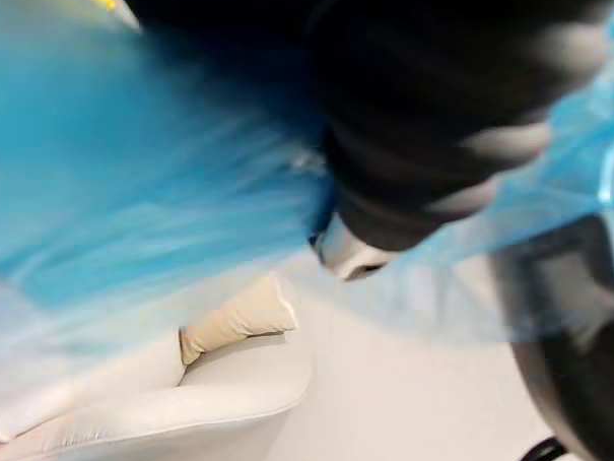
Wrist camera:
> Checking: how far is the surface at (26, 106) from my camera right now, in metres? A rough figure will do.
Approx. 0.06 m
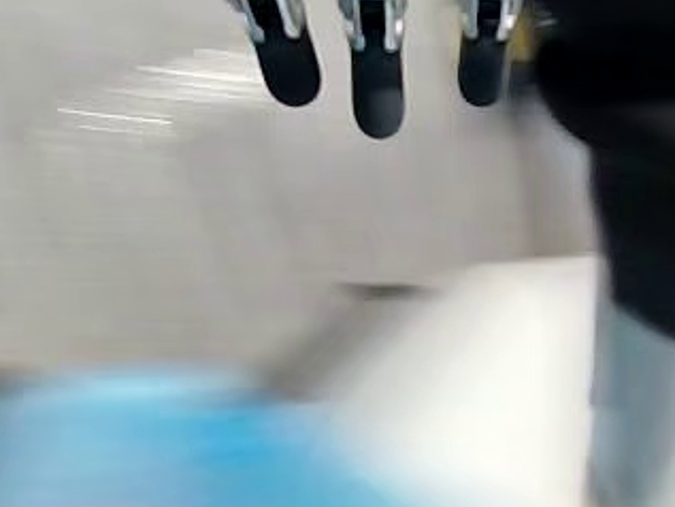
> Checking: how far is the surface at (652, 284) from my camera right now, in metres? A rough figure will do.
Approx. 0.06 m
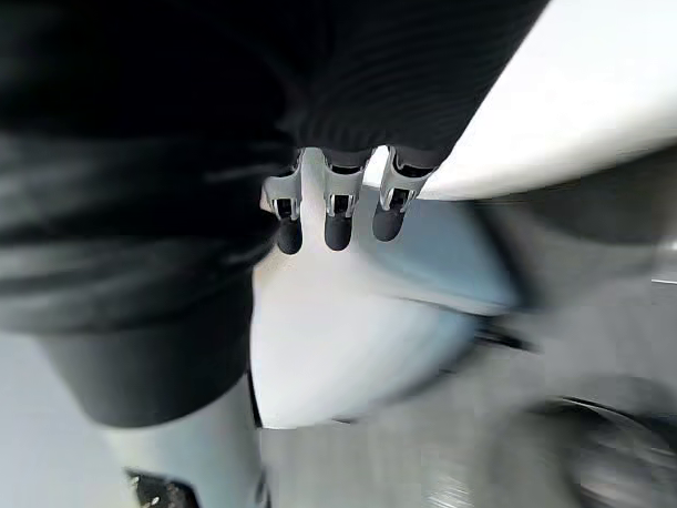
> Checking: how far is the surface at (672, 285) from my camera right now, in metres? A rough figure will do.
Approx. 0.54 m
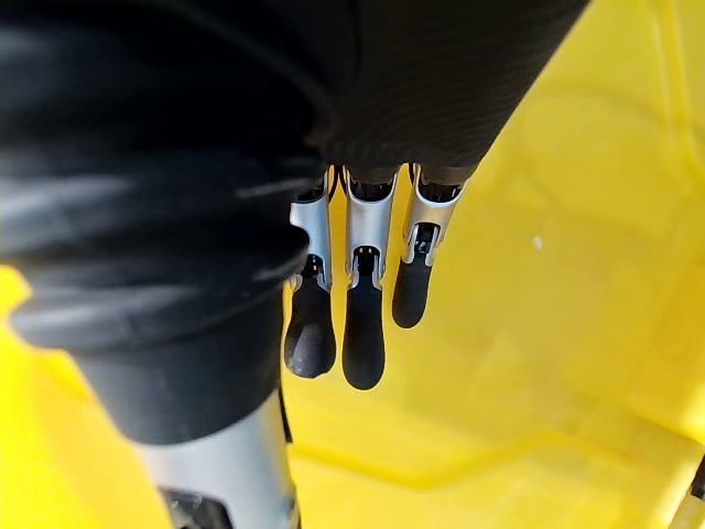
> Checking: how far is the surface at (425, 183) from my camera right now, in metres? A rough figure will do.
Approx. 0.11 m
